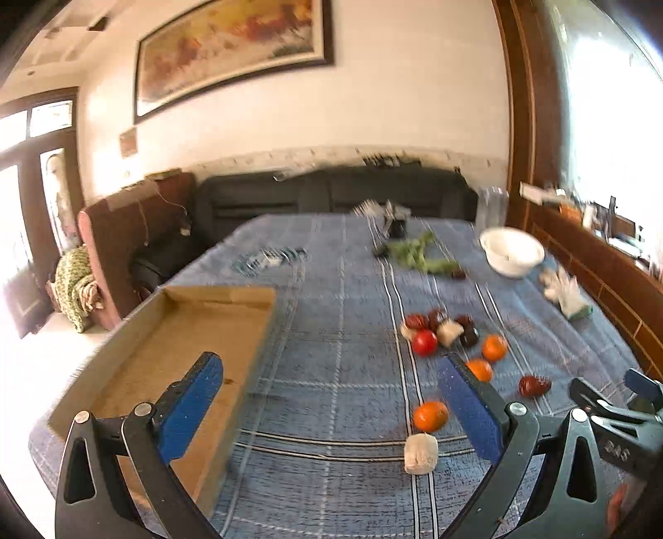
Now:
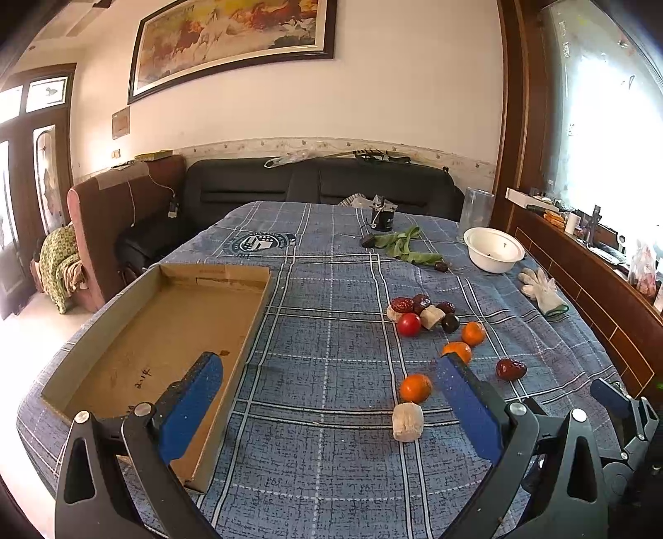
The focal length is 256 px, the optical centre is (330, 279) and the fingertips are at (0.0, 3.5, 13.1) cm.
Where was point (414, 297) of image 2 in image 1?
[430, 312]
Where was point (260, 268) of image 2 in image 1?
[265, 287]
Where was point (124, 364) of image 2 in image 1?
[129, 392]
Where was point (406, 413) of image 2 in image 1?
[419, 446]
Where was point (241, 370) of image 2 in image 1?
[245, 399]
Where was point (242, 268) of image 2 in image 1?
[246, 289]
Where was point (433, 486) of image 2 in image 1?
[445, 521]
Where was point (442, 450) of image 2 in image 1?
[457, 482]
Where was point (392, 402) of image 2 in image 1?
[405, 431]
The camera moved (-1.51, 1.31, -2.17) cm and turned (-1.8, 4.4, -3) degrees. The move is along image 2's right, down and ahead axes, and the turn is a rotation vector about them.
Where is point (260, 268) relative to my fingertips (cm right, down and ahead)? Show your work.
Match in image 1: (265, 287)
Lens distortion: small
With the camera's turn undone = (265, 287) rotated by (1.8, -4.4, 3) degrees = (244, 275)
Parallax in x = 244 − 260 = -16 px
Pixels from centre = 244 − 330 = -86 px
Depth = (focal length × move right − pixels from centre × move ahead) / parallax = (256 × (-1.51) − (-86) × (-2.17)) / (-16) = (-386.56 − 186.62) / (-16) = -573.18 / (-16) = 35.8 cm
Right of the camera ≈ -10.1 cm
Down from the camera ≈ -1.6 cm
Offset = (right, down, depth) − fingertips = (-10.1, -1.6, 35.8) − (0.0, 3.5, 13.1) = (-10.1, -5.1, 22.7) cm
Between the fingers? no
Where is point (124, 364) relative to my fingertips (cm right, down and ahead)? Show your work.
Match in image 1: (129, 392)
Lens distortion: too large to triangulate
Depth ≈ 20.7 cm
Right of the camera ≈ -23.4 cm
Down from the camera ≈ 9.6 cm
Offset = (right, down, depth) − fingertips = (-23.4, 9.6, 20.7) − (0.0, 3.5, 13.1) = (-23.4, 6.1, 7.6) cm
Between the fingers? no
